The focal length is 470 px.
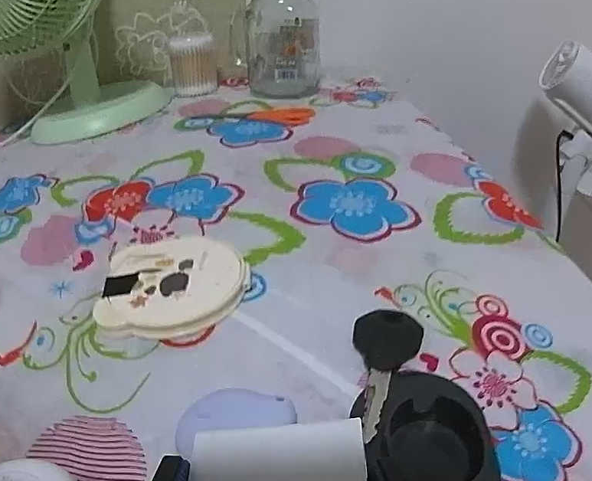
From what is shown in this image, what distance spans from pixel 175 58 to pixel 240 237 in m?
0.365

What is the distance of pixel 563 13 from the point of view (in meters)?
0.618

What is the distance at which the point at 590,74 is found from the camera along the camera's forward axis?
1.675ft

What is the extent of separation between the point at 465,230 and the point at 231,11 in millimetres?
470

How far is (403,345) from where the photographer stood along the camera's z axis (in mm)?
194

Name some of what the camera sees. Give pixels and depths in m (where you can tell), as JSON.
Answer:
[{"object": "swab box", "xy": [192, 63], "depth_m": 0.538}, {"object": "glass jar", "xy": [280, 33]}, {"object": "green fan", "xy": [31, 2], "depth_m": 0.346}, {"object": "black round cap", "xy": [437, 446], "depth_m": 0.146}, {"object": "cream bear-shaped disc", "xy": [173, 286], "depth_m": 0.224}, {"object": "black key", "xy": [384, 355], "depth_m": 0.190}]

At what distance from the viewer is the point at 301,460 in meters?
0.101

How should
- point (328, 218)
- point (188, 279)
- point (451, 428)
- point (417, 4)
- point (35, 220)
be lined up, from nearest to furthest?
point (451, 428) < point (188, 279) < point (328, 218) < point (35, 220) < point (417, 4)

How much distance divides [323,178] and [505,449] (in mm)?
230

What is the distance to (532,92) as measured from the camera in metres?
0.695

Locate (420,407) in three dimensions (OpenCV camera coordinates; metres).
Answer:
(0.045, 0.058, 0.157)

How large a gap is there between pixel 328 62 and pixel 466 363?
0.549 meters

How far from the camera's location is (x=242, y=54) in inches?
24.21

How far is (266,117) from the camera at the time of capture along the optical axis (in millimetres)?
457

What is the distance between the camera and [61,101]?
537mm

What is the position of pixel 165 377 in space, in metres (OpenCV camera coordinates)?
(-0.055, 0.056, 0.187)

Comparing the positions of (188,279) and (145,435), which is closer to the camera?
(145,435)

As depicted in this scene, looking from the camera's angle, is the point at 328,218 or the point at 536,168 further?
the point at 536,168
